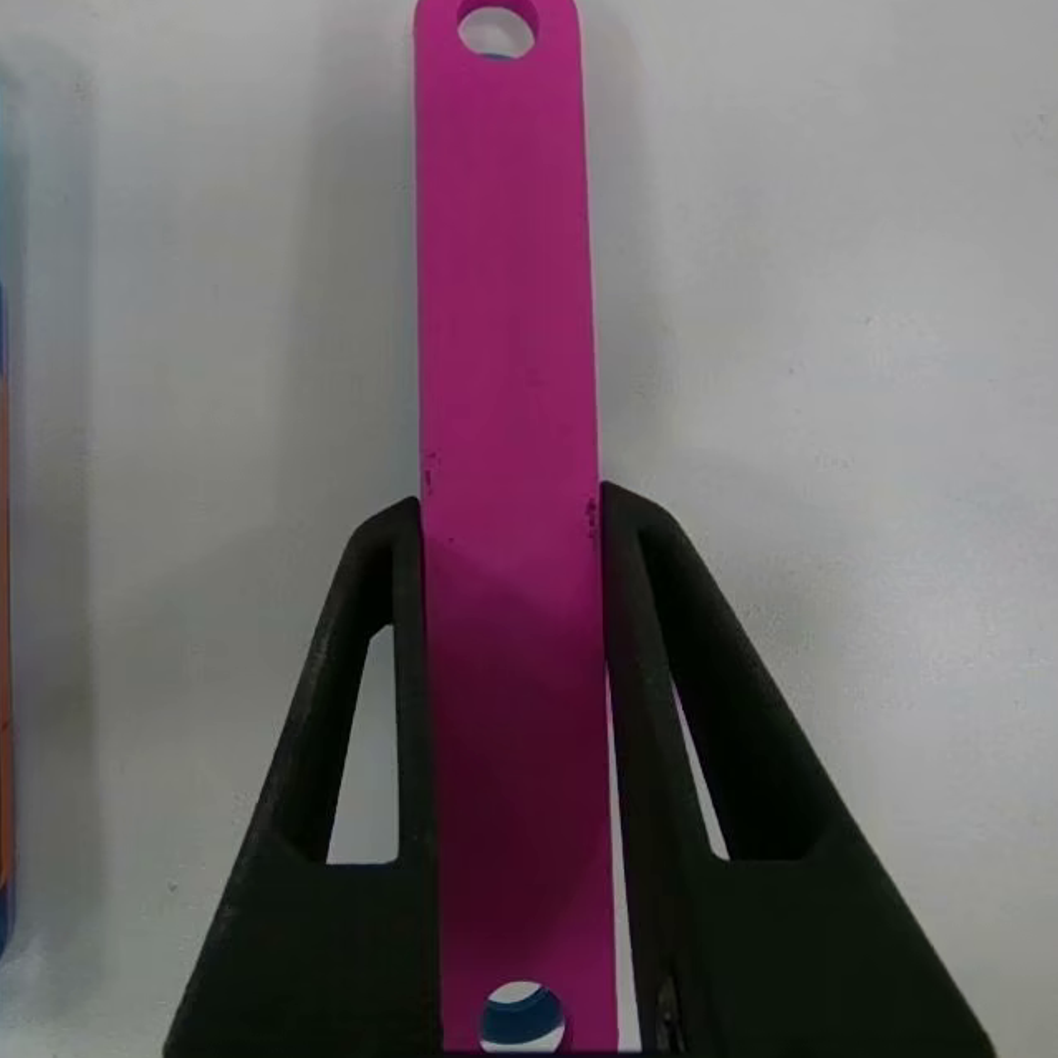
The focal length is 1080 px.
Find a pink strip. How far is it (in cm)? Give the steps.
Position in the image: (505, 302)
Opposite edges: (420, 516), (600, 505)
Apparent span = sqrt((600 - 420)^2 + (516 - 505)^2) = 180 px
Physical span ≈ 2.1 cm
Depth = focal length * physical span / apparent span = 1080 * 2.1 / 180 = 12.6 cm
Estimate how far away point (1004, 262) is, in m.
0.148
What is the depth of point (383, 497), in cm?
13.5
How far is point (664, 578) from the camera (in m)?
0.120
